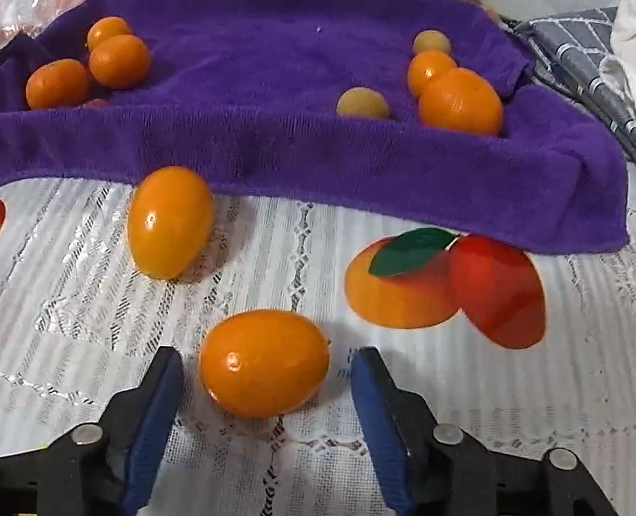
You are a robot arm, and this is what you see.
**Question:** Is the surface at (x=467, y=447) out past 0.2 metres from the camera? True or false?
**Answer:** false

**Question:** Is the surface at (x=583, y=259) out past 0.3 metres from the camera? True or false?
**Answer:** false

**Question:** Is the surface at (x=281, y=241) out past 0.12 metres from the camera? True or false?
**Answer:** true

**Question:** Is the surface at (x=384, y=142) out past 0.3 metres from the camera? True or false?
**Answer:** false

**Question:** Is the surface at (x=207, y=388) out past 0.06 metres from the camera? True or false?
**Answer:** true

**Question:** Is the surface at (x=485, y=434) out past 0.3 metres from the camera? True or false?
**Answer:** false

